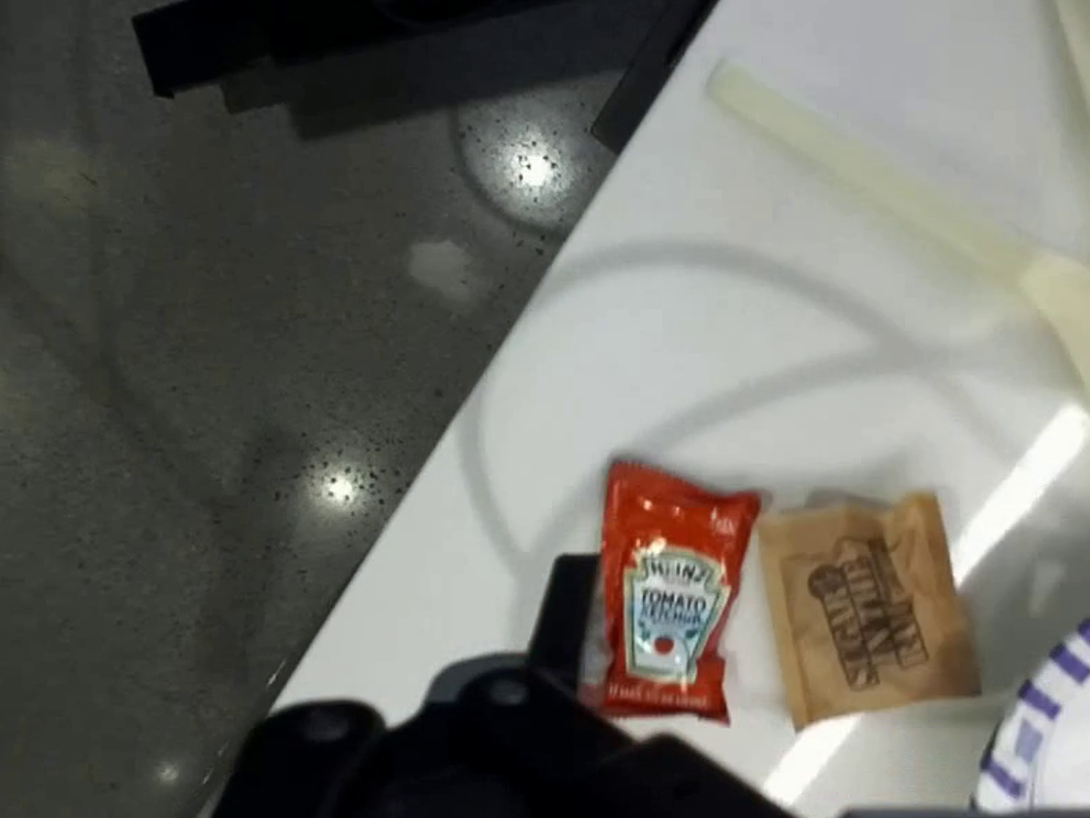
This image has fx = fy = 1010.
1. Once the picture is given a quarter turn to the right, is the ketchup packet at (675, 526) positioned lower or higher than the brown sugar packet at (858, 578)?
higher
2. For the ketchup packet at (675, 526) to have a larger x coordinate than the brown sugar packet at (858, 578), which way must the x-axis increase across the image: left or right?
left
